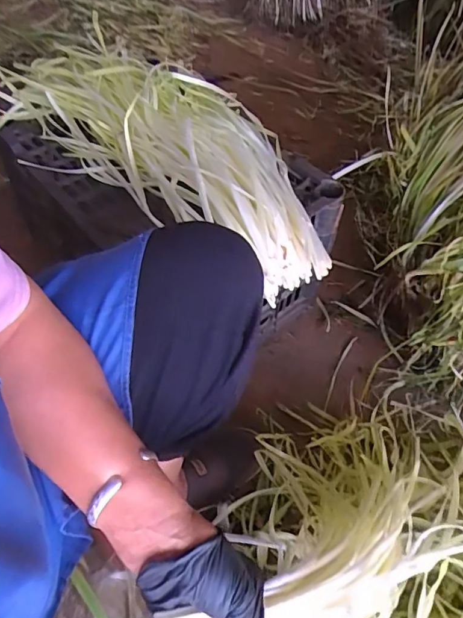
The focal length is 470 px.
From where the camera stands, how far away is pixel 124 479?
34.5 centimetres

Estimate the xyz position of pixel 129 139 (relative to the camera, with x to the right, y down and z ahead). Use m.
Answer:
(-0.145, -0.241, 0.670)

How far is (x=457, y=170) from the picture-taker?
65.6cm

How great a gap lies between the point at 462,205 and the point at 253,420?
448mm

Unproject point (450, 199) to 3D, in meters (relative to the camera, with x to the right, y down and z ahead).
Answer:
(0.309, -0.155, 0.671)

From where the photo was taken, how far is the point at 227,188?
581 mm

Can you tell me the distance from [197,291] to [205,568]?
229 mm

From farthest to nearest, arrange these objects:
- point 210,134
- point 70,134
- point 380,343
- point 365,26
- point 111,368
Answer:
point 365,26 → point 380,343 → point 70,134 → point 210,134 → point 111,368

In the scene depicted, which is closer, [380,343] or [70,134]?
[70,134]

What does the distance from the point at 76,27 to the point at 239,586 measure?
5.038 ft

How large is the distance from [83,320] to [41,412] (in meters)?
0.088

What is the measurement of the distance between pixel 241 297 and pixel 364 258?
641mm

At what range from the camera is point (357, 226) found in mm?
1073

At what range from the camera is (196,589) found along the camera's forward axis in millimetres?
328

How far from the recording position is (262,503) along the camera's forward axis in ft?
2.300

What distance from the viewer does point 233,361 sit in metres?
0.427

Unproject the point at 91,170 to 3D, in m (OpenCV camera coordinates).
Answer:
(-0.210, -0.206, 0.704)

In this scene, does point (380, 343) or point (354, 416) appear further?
point (380, 343)

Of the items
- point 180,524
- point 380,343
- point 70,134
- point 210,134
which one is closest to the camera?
point 180,524

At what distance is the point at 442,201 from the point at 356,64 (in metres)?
0.992

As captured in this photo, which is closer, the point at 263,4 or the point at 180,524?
the point at 180,524

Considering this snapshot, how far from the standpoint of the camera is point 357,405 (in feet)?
2.580

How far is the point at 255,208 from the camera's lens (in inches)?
23.30
